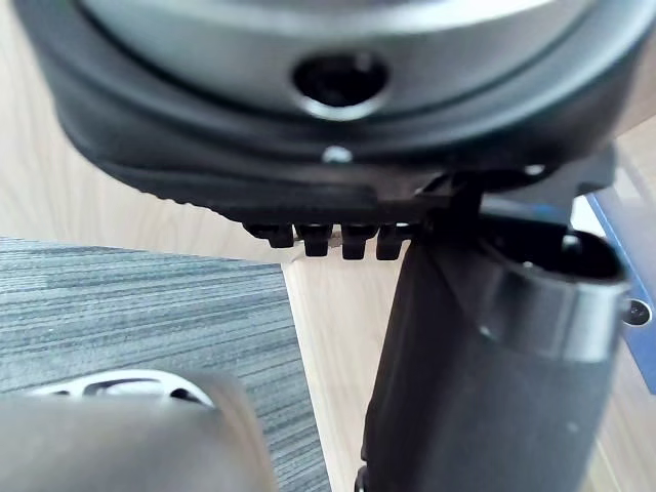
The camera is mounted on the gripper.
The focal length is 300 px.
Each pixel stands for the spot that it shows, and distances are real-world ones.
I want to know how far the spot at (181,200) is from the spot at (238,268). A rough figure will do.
547 millimeters

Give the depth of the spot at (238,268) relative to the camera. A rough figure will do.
588 millimeters

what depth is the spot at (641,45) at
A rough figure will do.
43 millimeters

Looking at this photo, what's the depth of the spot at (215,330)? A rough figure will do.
531 millimeters

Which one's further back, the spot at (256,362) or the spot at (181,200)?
The spot at (256,362)

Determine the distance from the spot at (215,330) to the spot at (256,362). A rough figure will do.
91 millimeters

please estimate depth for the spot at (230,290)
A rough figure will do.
566 millimeters

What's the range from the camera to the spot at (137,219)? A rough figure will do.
410 millimeters

